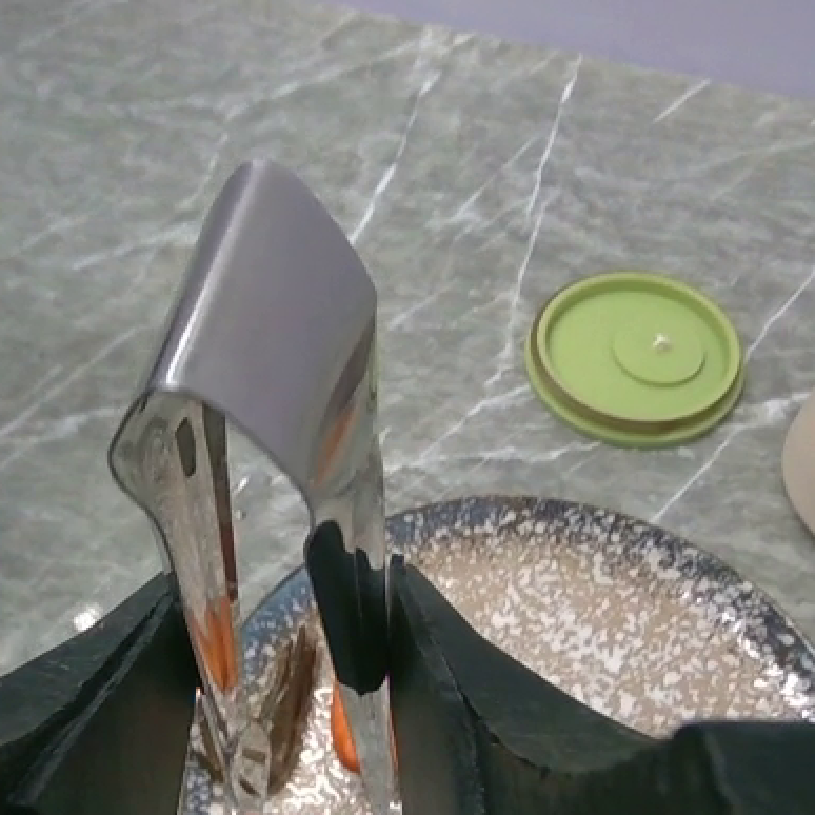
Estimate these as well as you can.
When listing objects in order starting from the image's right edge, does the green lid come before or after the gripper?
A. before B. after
A

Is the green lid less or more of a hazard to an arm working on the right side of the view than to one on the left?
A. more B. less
A

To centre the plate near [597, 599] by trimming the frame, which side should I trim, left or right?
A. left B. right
A

